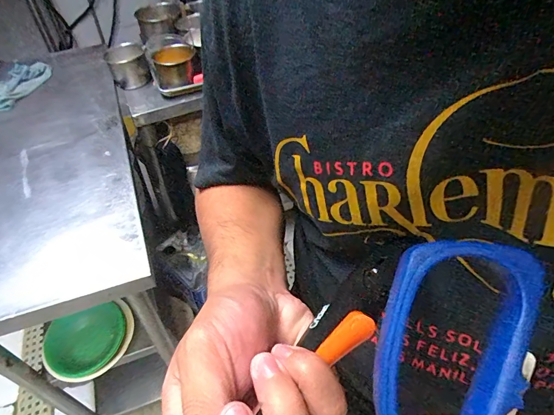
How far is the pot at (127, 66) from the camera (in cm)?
101.1
